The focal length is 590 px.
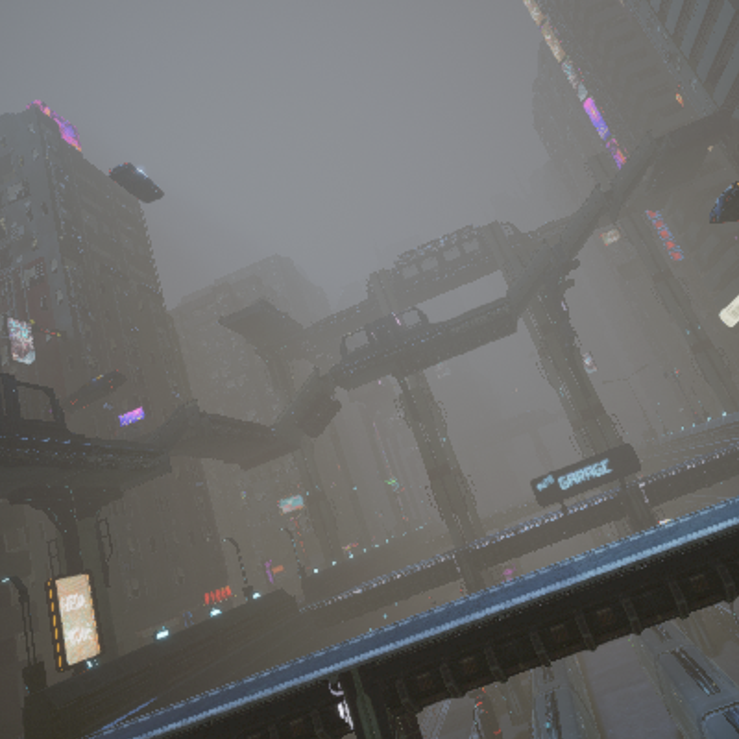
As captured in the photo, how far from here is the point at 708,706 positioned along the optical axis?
90.7 ft

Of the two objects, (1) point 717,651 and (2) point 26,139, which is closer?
(1) point 717,651

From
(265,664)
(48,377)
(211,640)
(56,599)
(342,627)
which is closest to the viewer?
(56,599)

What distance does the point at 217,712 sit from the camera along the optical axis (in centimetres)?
1796

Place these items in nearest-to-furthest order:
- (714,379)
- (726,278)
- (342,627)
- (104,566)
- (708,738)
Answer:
(708,738) → (104,566) → (342,627) → (714,379) → (726,278)

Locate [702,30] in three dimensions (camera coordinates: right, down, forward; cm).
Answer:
(2972, -3022, 4793)

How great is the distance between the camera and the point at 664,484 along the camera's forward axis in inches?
1718

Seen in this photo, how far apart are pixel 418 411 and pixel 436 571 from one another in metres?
16.8

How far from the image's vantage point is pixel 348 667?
17.0m

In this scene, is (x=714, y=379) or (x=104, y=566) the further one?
(x=714, y=379)

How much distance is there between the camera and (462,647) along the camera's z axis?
56.6ft

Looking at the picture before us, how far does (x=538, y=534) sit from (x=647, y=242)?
39.7 metres

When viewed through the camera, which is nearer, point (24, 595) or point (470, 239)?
point (24, 595)

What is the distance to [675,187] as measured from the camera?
6152 centimetres

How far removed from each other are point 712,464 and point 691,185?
129 ft

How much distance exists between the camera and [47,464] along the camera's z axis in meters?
29.3

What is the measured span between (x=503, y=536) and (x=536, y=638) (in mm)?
29914

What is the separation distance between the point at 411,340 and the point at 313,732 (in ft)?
127

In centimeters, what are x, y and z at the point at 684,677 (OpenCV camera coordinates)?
(1590, 1515, 3044)

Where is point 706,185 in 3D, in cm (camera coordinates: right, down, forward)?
(3961, -2172, 6499)

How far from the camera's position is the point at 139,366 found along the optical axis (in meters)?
57.2

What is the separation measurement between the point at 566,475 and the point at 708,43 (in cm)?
3951

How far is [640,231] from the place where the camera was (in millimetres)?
66926
